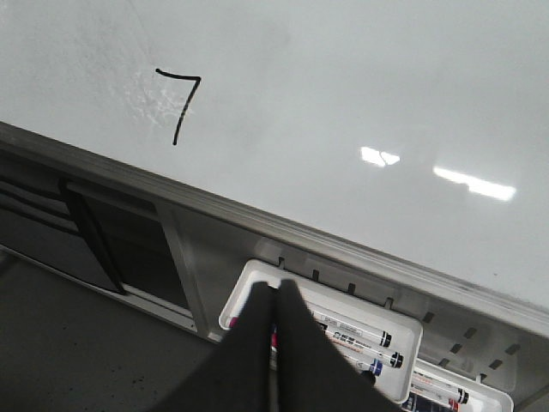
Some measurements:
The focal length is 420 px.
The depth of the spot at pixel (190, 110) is 35.4 cm.
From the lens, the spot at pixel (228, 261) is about 51.3 cm away.
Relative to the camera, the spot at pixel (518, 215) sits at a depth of 28.9 cm.
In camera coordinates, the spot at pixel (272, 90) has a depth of 32.9 cm.
